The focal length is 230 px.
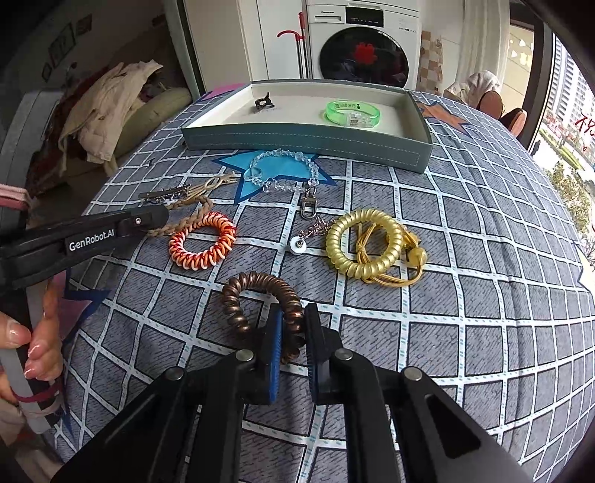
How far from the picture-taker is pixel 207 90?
2.947ft

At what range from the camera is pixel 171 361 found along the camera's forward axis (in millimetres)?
119

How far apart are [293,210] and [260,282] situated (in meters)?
0.071

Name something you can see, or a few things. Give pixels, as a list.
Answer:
- brown spiral hair tie [238,290]

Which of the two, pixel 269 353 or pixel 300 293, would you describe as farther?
pixel 300 293

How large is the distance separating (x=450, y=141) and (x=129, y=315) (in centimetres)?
41.5

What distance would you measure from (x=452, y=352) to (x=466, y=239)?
97 millimetres

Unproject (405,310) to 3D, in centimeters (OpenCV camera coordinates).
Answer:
(7.0, 3.5, 12.5)

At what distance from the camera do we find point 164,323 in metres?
0.133

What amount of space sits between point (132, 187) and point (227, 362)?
0.282m

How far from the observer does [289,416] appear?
0.098 metres

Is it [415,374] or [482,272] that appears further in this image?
[482,272]

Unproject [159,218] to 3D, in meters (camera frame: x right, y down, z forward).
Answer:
(-0.107, -0.029, 0.162)

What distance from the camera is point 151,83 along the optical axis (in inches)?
30.88

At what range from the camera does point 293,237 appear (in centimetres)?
16.5

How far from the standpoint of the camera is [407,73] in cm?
83.7

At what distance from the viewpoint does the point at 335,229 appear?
0.156m

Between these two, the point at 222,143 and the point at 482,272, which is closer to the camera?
the point at 482,272
